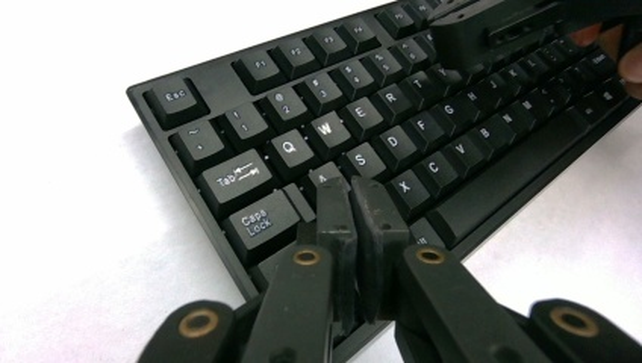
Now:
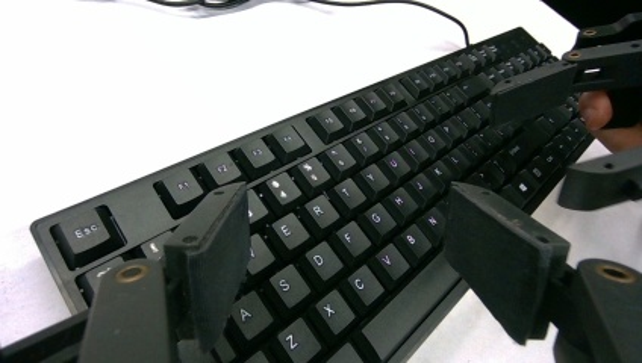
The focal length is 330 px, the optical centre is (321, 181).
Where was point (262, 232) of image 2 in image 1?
[337, 111]
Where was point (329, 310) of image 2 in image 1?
[404, 187]
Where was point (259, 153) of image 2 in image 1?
[331, 41]
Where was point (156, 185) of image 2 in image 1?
[234, 63]
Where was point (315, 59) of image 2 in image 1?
out of view
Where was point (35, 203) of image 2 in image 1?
[124, 83]
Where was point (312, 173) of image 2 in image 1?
[384, 63]
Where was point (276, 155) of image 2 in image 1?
[347, 43]
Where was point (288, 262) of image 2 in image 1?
[363, 141]
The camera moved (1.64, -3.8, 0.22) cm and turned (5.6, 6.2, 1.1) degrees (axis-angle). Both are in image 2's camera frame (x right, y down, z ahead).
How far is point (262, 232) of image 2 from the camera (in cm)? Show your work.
Same point in image 1: (337, 111)
Lens distortion: small
Without the rotation = (337, 111) rotated by (-5.6, -6.2, -1.1) degrees = (300, 144)
Disparity in y = 144 - 232 = -88 px
Pixels from centre = 144 - 181 = -37 px
Depth = (focal length * move down - pixels from centre * move ahead) / disparity = (330 * (-3.8) - (-37) * 0.22) / (-88) = (-1254 - (-8.14)) / (-88) = -1245.86 / (-88) = 14.2 cm
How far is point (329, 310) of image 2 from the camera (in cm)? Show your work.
Same point in image 1: (404, 187)
Lens distortion: small
Without the rotation = (404, 187) rotated by (-5.6, -6.2, -1.1) degrees = (368, 218)
Disparity in y = 218 - 310 = -92 px
Pixels from centre = 218 - 181 = 37 px
Depth = (focal length * move down - pixels from centre * move ahead) / disparity = (330 * (-3.8) - 37 * 0.22) / (-92) = (-1254 - 8.14) / (-92) = -1262.14 / (-92) = 13.7 cm
